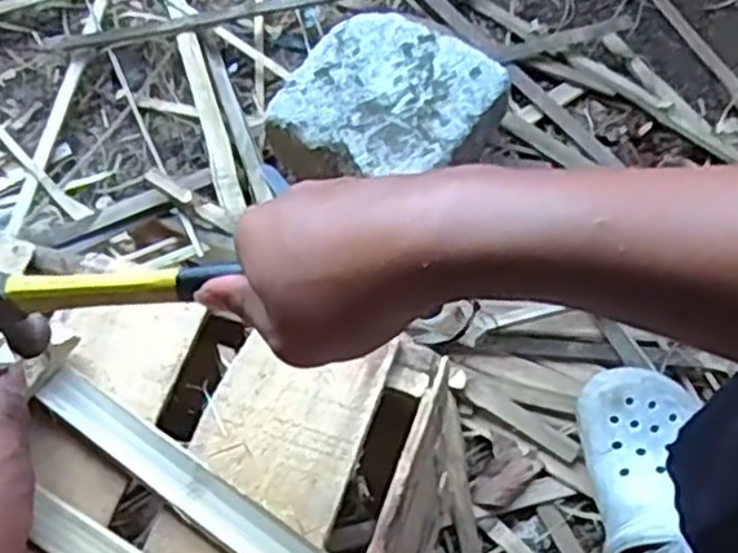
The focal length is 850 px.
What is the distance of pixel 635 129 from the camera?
96.3 cm

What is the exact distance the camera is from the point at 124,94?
3.341 feet

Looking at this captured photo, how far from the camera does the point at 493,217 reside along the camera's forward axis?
285mm

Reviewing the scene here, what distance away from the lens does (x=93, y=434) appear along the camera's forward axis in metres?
0.471

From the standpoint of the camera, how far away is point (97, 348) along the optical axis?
0.509 m

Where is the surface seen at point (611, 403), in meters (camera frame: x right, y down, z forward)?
(0.214, 0.112, 0.754)

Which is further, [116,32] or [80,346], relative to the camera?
[116,32]

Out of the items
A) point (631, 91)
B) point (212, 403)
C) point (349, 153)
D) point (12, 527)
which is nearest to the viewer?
point (12, 527)

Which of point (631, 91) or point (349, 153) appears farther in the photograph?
point (631, 91)

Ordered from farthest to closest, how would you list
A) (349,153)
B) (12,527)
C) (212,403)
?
(349,153)
(212,403)
(12,527)

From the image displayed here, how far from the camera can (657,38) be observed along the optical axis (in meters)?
1.040

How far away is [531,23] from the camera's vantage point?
1051 mm

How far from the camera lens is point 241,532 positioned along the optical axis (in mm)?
442

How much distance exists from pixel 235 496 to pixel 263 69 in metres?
0.687

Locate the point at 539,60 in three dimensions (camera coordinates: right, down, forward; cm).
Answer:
(20.2, -25.6, 101.8)

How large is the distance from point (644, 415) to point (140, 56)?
72.1cm

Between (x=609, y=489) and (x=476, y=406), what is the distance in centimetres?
14.1

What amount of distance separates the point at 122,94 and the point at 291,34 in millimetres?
221

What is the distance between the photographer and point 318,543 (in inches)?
17.36

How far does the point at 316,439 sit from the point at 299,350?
0.486 ft

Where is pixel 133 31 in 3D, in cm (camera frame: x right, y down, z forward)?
(-28.4, -29.5, 102.7)

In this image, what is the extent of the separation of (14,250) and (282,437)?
0.218 meters

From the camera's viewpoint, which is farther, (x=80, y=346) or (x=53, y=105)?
(x=53, y=105)
